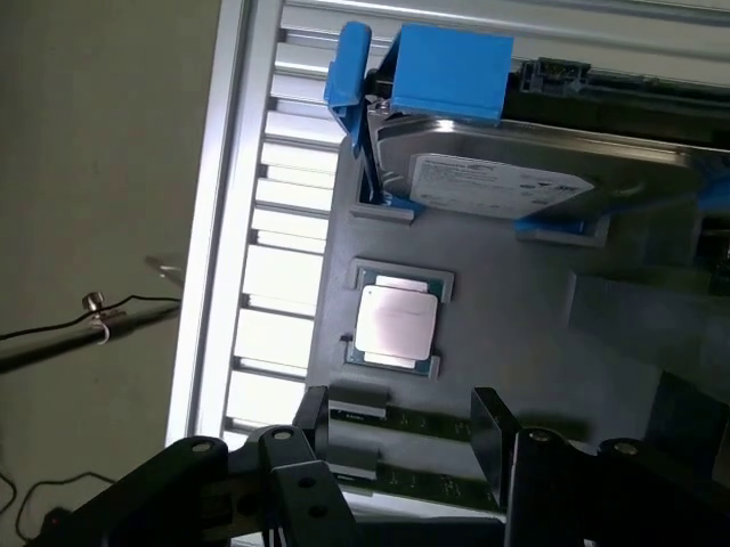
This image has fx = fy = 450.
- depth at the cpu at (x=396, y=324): 24.6 cm
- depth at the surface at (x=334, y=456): 25.5 cm
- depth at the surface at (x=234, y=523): 9.5 cm
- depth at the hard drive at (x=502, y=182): 15.9 cm
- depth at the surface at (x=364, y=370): 25.7 cm
